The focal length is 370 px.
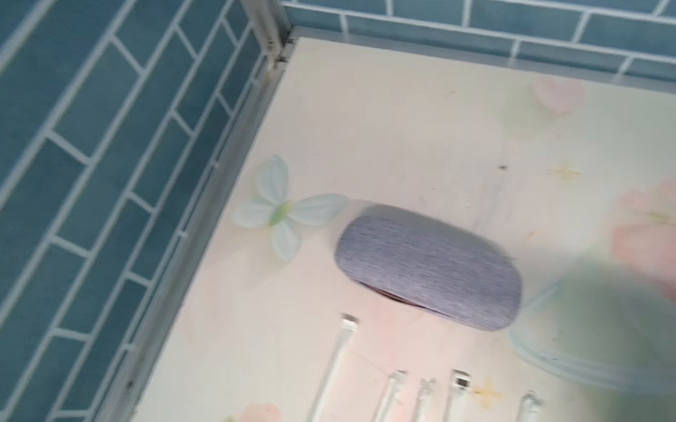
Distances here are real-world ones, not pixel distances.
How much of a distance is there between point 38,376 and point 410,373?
11.88 inches

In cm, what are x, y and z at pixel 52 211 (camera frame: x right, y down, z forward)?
(-21.4, 0.2, 32.1)

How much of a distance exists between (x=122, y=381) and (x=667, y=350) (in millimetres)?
485

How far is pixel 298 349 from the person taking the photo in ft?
1.058

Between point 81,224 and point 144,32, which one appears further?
point 144,32

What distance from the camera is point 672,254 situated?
28.6 cm

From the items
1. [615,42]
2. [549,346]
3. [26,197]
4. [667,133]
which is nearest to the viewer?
[549,346]

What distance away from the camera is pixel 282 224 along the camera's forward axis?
14.98 inches

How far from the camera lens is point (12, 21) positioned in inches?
11.11

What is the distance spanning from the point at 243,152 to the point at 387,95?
171 millimetres

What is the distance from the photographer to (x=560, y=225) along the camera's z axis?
1.047ft

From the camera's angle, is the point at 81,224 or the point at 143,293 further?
the point at 143,293

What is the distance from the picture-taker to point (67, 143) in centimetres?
32.4

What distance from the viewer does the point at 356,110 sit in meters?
0.424

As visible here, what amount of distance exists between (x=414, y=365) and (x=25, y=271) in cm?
30.3

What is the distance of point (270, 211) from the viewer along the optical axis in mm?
389

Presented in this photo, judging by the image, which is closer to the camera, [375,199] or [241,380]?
[241,380]

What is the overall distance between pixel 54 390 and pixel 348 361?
0.823 feet

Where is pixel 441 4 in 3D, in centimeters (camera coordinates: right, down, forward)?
(11.9, -21.5, 41.9)

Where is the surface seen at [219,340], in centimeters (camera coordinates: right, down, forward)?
(-10.3, 11.1, 34.2)

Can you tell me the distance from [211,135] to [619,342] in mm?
467

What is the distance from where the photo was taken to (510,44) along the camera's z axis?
16.54 inches

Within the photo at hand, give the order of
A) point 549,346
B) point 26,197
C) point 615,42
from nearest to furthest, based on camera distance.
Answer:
point 549,346, point 26,197, point 615,42
